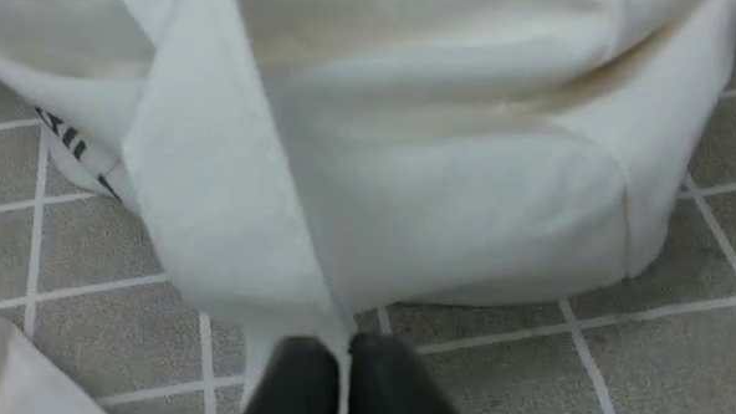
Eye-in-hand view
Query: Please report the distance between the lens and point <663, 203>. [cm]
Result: 24.4 centimetres
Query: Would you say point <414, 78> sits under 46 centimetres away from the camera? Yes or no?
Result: Yes
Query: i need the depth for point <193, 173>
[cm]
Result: 18.1 centimetres
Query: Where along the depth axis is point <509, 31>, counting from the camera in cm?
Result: 23.2 centimetres
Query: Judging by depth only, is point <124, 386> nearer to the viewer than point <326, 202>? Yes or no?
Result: No
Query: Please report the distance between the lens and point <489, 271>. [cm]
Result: 24.2 centimetres
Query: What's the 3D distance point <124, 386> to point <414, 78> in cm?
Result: 11.6 centimetres
